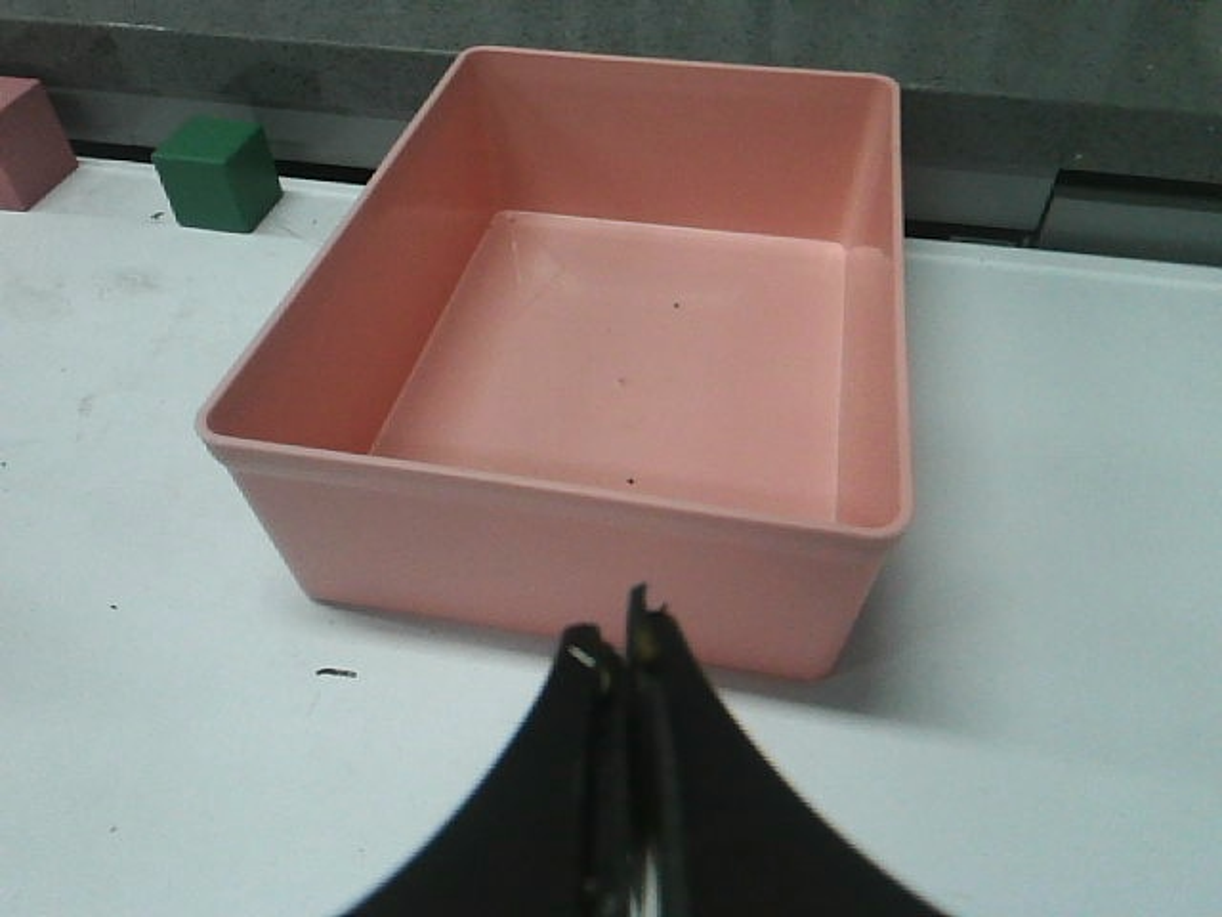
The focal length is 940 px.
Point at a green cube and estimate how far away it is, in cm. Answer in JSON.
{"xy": [214, 167], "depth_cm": 55.3}
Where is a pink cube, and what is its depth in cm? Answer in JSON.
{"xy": [35, 153], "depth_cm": 60.4}
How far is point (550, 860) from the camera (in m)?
0.068
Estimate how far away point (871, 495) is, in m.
0.341
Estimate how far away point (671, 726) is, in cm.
8.7
